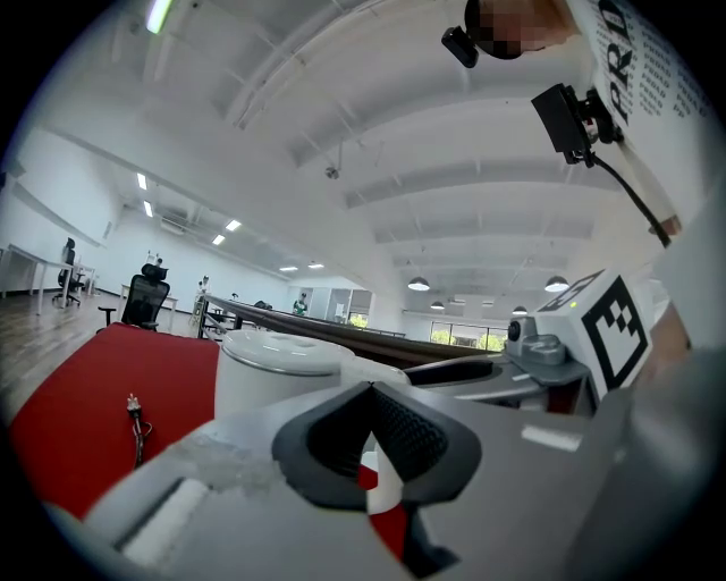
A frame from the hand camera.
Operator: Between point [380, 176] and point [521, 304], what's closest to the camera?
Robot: Point [380, 176].
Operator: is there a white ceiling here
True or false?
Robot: True.
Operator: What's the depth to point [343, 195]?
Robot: 3.22 m.
